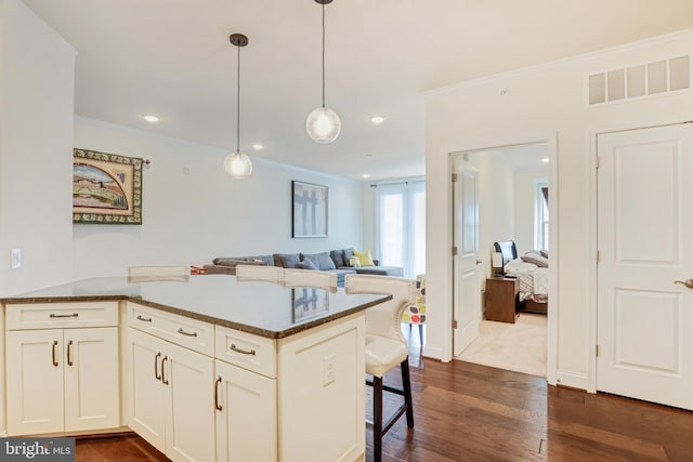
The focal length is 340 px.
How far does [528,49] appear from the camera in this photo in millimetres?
2613

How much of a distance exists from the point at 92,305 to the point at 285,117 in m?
2.88

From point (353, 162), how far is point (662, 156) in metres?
4.89

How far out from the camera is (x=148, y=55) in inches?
106

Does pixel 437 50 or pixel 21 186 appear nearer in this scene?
pixel 21 186

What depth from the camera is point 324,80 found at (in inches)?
115

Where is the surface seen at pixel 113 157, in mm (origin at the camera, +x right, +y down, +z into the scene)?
(-2954, -932, 4312)

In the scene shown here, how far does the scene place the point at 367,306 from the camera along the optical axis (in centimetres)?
173

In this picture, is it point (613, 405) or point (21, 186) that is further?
point (613, 405)

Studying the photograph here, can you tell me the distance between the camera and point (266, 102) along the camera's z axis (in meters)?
3.64

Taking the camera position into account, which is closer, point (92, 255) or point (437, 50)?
point (437, 50)

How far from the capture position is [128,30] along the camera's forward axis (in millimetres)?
2385

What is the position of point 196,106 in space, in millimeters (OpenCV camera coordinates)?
(-1657, -1376, 3764)

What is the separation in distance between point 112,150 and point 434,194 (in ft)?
13.3

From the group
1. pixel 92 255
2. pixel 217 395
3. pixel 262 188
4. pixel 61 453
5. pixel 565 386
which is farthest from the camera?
pixel 262 188

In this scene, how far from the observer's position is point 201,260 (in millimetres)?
5312

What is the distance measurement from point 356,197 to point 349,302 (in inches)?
295

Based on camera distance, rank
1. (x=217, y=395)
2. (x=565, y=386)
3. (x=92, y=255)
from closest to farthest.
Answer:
(x=217, y=395)
(x=565, y=386)
(x=92, y=255)

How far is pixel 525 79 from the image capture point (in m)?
2.96

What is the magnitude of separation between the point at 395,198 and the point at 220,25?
689cm

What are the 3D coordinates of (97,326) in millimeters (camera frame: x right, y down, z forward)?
(-1457, 559, 1997)

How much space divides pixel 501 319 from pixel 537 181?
376cm

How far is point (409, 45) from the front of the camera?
2.56 meters
